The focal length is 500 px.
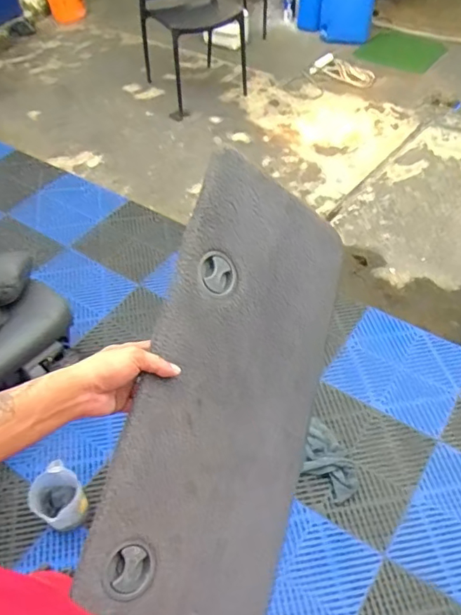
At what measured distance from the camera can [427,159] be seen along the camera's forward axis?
2.36 m

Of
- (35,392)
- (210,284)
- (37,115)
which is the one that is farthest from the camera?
(37,115)

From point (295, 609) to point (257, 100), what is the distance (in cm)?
229.0

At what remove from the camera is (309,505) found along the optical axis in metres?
1.37

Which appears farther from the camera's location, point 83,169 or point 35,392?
point 83,169

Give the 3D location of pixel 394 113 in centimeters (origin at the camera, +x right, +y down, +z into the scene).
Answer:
(81.7, -96.6, 256.4)

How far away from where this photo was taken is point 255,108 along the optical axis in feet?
8.51

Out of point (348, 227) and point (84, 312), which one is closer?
point (84, 312)

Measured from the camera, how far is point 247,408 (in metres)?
0.62

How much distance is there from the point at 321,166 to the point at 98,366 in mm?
2048

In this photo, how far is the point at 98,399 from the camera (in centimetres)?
51.0

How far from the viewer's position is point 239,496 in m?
0.60

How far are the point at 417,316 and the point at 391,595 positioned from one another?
3.060ft

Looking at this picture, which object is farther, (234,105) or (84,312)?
(234,105)

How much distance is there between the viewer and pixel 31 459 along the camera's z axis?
4.745 feet

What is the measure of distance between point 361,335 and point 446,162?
3.525ft

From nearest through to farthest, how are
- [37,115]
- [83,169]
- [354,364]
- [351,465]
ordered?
[351,465] < [354,364] < [83,169] < [37,115]

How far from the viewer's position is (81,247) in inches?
81.78

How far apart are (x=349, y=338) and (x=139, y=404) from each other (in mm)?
1311

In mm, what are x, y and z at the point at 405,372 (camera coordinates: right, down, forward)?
(571, 213, 1653)

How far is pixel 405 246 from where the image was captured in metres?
2.05

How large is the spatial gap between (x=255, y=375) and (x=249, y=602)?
0.27 metres

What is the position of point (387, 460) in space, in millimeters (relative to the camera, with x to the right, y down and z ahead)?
(455, 443, 1454)
